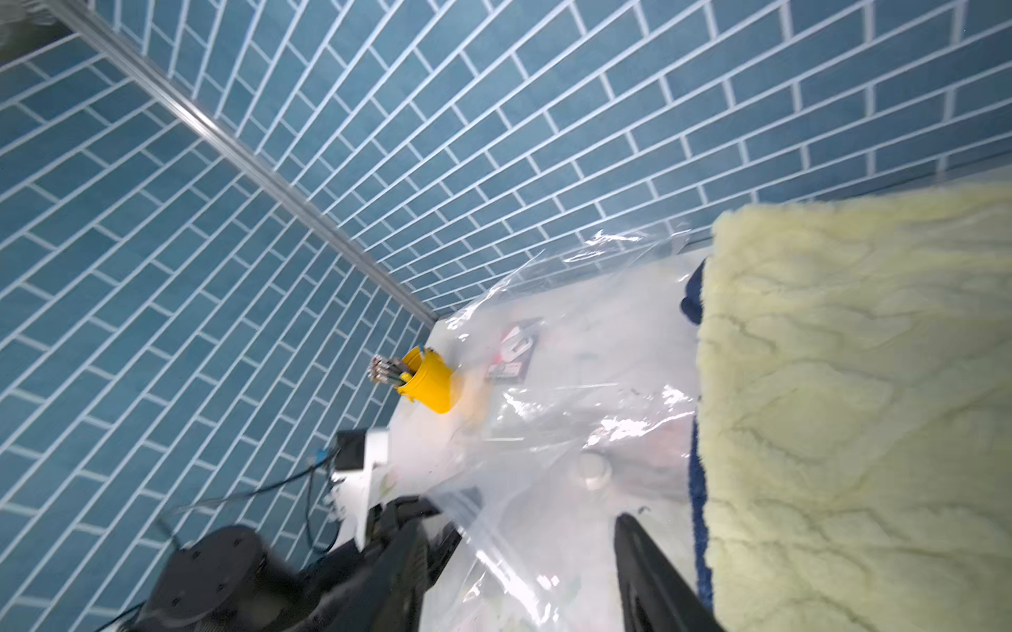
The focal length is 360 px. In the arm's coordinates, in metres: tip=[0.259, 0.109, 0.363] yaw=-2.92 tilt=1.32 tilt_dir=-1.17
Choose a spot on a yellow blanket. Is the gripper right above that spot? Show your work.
Yellow blanket: at (849, 411)
Going straight down, the gripper lands: below the picture
Offset right in the picture ≈ 0.117 m
Offset up in the picture ≈ 0.083 m
Picture right, in the arm's axes = (cos(yaw), sin(yaw)) = (cos(-2.92), sin(-2.92)) = (-0.976, -0.220)
Picture up, in the arm's axes = (-sin(yaw), cos(yaw)) = (0.220, -0.976)
Move = offset right × picture right + offset up × picture up = 0.117 × (-0.976, -0.220) + 0.083 × (0.220, -0.976) = (-0.096, -0.107) m
Goal = tip + move = (0.259, 0.109) + (-0.096, -0.107) = (0.163, 0.002) m
Length of the move = √((-0.096)² + (-0.107)²) = 0.144 m
Lined up (within 0.02 m)? 0.144 ≥ 0.02, so no
